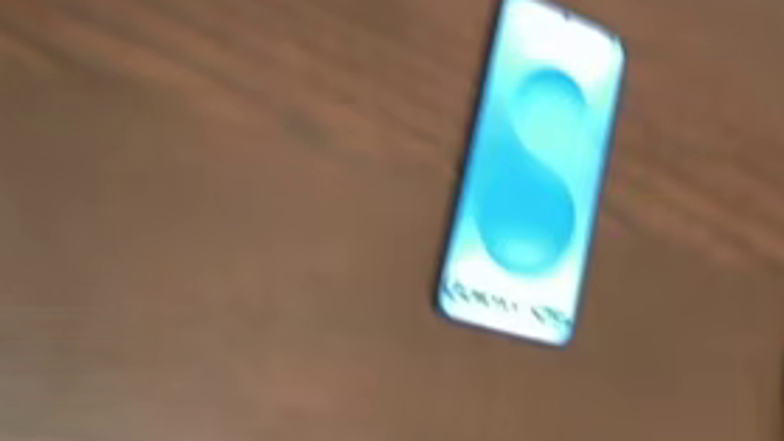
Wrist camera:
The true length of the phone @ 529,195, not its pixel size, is 16 cm.
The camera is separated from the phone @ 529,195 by 43 cm.
